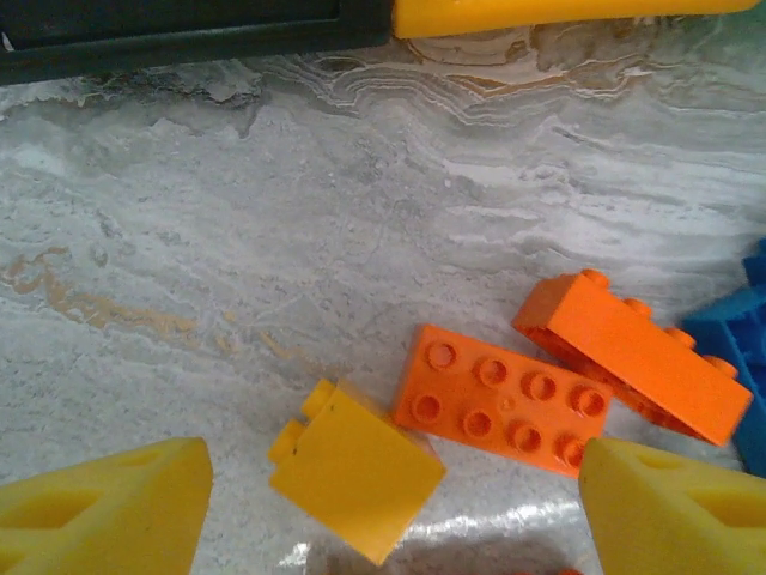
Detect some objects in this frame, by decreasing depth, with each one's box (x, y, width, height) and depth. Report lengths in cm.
- orange toy brick: [393, 325, 219, 152]; 14.3 cm
- orange toy brick: [512, 270, 240, 176]; 13.5 cm
- yellow plastic object: [268, 380, 177, 184]; 12.7 cm
- black plastic tray: [0, 0, 391, 85]; 12.7 cm

